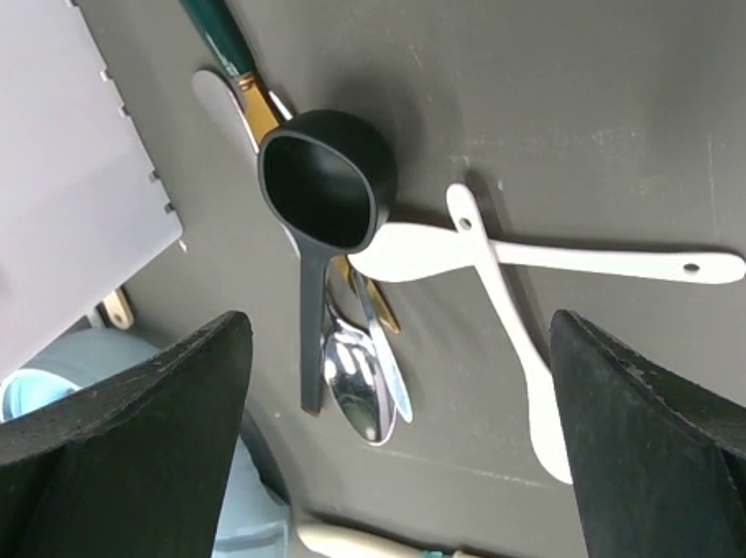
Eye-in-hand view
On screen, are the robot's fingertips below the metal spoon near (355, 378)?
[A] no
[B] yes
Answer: [A]
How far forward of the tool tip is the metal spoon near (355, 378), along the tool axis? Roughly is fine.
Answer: 2 inches
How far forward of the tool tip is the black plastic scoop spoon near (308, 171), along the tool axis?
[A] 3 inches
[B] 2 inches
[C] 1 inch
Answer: [A]
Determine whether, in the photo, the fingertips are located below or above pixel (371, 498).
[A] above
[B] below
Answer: [A]
